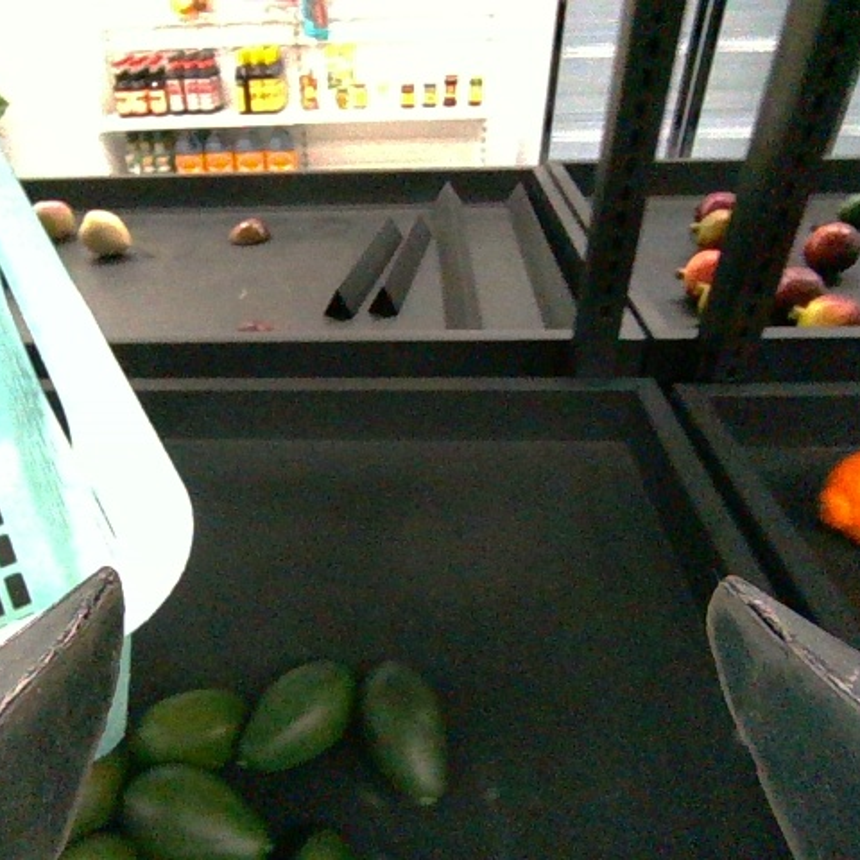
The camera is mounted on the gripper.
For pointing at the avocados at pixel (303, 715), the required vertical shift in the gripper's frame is down.
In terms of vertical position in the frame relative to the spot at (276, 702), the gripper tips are further up.
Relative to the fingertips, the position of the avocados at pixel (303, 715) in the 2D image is lower.
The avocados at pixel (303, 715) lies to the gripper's left.
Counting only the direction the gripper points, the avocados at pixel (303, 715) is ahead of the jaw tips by 9.6 inches.
